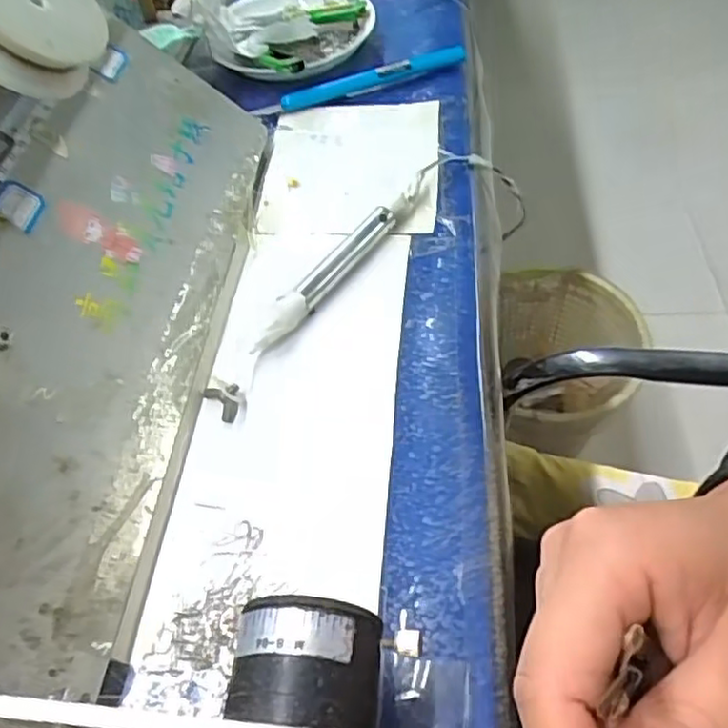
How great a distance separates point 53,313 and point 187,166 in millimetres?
131

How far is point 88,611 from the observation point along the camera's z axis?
25.3cm

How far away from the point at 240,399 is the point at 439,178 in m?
0.194

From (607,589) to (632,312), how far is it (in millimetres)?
891

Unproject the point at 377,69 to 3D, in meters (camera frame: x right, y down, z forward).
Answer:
(0.010, -0.212, 0.480)

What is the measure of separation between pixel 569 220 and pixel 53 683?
1621mm

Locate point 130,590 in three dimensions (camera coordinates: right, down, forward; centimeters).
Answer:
(-9.2, 8.9, 26.6)

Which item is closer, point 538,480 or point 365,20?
point 365,20

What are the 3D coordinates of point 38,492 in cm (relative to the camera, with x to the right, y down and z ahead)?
(-12.5, 4.9, 25.8)

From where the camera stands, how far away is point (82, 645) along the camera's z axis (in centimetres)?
24.7

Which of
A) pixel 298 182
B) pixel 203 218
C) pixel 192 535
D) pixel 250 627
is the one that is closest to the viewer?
pixel 250 627

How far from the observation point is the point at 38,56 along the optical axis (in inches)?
8.77

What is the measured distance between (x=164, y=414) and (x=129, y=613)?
87 mm

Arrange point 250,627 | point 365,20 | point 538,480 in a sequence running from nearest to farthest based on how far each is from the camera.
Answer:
1. point 250,627
2. point 365,20
3. point 538,480

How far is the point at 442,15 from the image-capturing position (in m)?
0.541

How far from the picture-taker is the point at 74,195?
323 mm

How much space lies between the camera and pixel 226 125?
0.421 metres

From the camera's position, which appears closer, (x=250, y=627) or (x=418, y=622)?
(x=250, y=627)

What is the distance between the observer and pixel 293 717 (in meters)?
0.187

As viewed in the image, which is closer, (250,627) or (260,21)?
(250,627)

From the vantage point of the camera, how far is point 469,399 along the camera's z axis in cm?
31.9

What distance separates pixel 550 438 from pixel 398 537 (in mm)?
668

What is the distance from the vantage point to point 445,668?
0.814 feet
